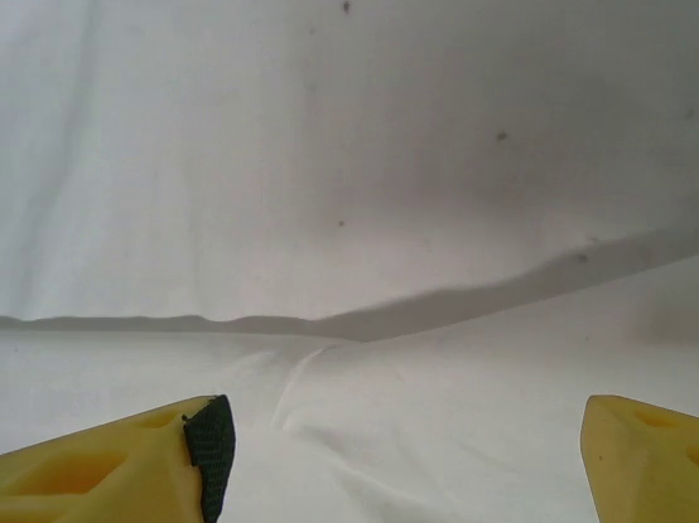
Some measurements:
What offset, measured in the gripper's frame, separates the fingertips from the white t-shirt located at (404,115), in mm?
Answer:
0 mm to the left; 40 mm up; 79 mm forward
